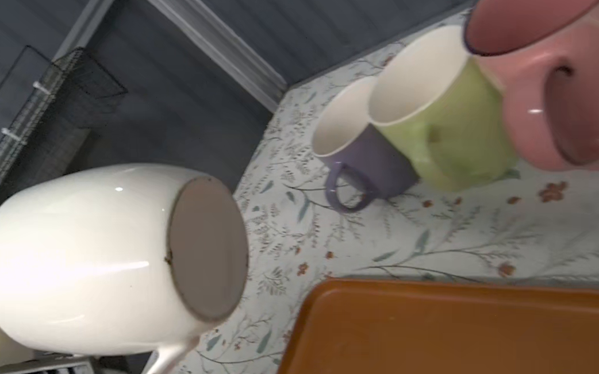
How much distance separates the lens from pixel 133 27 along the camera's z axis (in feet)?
2.327

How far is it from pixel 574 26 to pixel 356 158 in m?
0.180

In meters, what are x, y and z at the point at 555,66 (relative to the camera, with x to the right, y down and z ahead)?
(0.122, -0.054, 0.240)

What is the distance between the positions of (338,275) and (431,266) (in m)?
0.097

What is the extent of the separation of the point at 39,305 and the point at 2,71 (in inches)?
24.83

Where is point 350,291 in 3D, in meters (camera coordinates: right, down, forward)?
(0.045, 0.097, 0.391)

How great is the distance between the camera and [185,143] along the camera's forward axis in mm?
761

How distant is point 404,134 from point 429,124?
1.8 centimetres

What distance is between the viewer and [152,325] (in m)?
0.122

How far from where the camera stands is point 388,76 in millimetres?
369

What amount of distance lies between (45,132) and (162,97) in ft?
0.751

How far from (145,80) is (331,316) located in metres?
0.558

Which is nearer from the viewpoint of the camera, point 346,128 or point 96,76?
point 346,128

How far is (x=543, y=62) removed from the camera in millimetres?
243

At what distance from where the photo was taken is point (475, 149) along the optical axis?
32.9 centimetres

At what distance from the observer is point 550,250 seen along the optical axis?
0.991 feet

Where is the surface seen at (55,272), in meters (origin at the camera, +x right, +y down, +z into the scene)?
(-0.089, 0.028, 0.123)

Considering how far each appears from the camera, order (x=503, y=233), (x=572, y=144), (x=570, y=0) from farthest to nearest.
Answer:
(x=503, y=233), (x=570, y=0), (x=572, y=144)

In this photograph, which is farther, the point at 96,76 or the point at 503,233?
the point at 96,76

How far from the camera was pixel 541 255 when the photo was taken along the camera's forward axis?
303 mm

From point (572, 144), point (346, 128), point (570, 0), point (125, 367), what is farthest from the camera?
point (346, 128)

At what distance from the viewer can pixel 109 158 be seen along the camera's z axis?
0.668 m
